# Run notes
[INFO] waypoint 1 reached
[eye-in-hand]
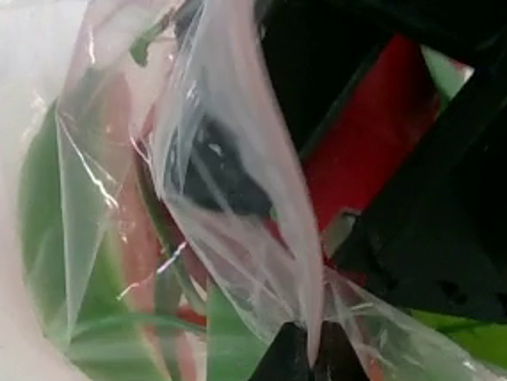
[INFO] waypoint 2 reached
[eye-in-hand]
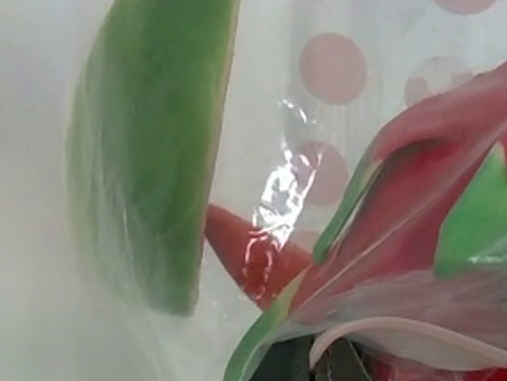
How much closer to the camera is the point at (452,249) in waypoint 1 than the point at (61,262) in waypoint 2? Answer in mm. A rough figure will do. 157mm
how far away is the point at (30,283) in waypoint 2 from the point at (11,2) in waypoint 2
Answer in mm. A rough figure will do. about 124mm
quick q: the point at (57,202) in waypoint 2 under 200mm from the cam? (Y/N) N
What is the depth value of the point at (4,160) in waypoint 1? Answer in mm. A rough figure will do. about 348mm
